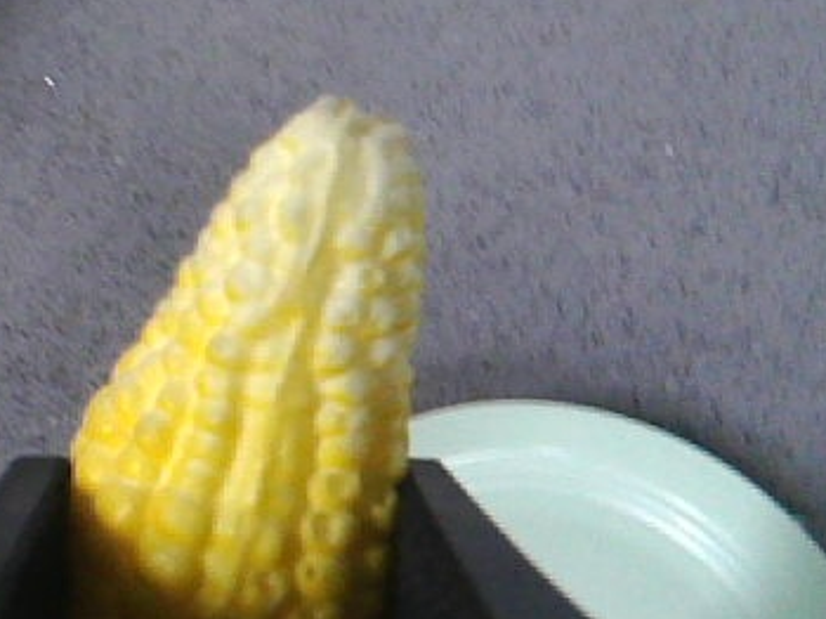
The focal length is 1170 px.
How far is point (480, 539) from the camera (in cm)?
9.6
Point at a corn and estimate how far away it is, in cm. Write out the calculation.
Location: (239, 447)
Endpoints: (74, 470), (392, 490)
Apparent span = sqrt((392 - 74)^2 + (490 - 470)^2) = 319 px
Real span: about 2.9 cm
Depth = focal length * real span / apparent span = 1170 * 2.9 / 319 = 10.6 cm
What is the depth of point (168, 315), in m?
0.111
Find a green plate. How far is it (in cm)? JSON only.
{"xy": [685, 561], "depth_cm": 35.1}
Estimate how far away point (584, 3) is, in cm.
49.2
